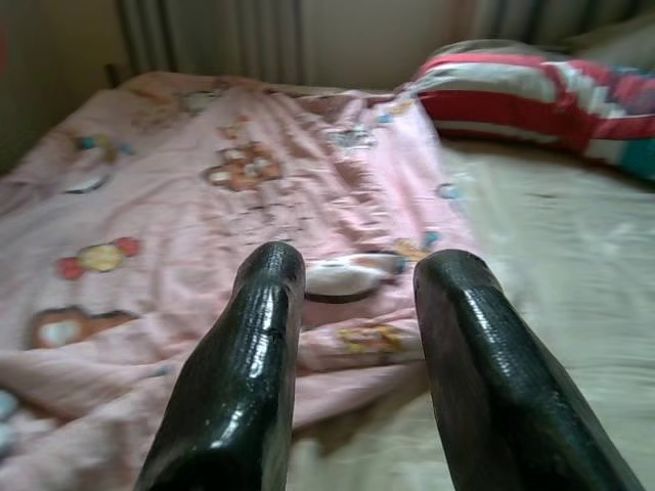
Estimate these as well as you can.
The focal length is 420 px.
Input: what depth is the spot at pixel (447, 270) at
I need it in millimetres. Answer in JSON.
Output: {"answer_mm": 86}
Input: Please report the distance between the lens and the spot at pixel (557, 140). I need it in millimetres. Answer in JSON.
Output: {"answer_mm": 972}
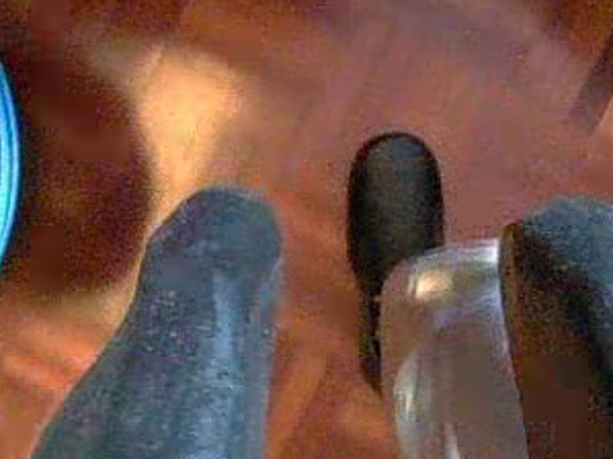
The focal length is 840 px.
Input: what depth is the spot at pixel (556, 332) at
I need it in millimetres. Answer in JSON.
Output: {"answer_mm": 81}
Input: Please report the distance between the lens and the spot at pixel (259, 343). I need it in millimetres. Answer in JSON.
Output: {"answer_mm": 76}
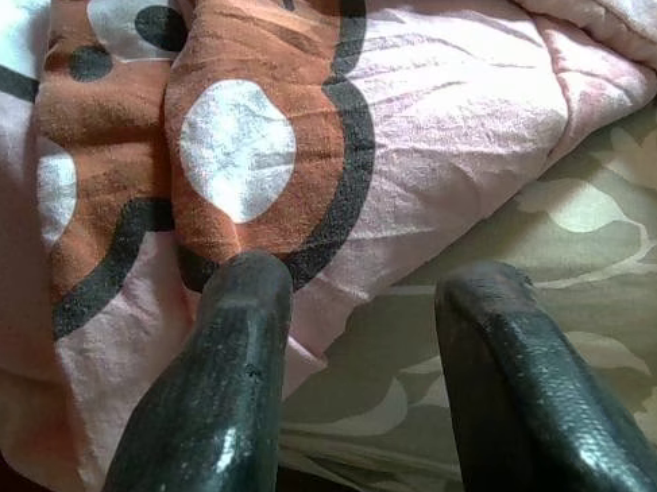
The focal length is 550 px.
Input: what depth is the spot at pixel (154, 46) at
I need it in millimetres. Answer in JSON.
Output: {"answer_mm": 181}
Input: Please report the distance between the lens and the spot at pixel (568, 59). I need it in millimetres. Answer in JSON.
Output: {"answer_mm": 194}
